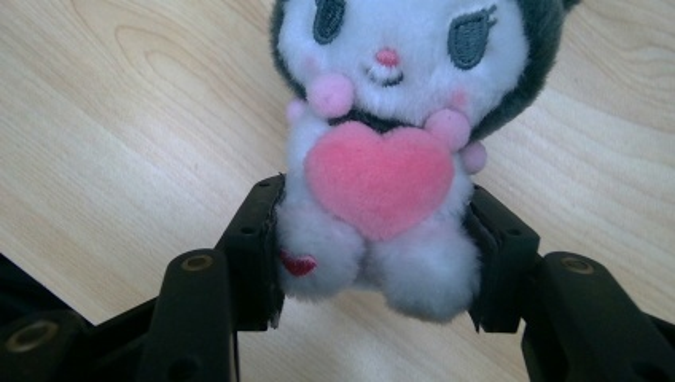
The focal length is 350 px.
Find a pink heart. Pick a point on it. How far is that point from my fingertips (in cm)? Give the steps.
Where the fingertips would meet: at (364, 210), depth ≈ 11.2 cm
Pink heart: at (378, 175), depth ≈ 6.3 cm
Forward = object depth − fingertip depth = 6.3 − 11.2 = -4.9 cm
Right of the fingertips ≈ -0.1 cm
Down from the fingertips ≈ -0.9 cm
Total distance = √(forward² + right² + down²) = √((-4.9)² + (-0.1)² + (-0.9)²) = 5.0 cm
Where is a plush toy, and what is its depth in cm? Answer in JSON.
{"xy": [413, 74], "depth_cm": 6.2}
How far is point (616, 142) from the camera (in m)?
0.174
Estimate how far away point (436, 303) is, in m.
0.067
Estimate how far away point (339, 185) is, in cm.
6.5
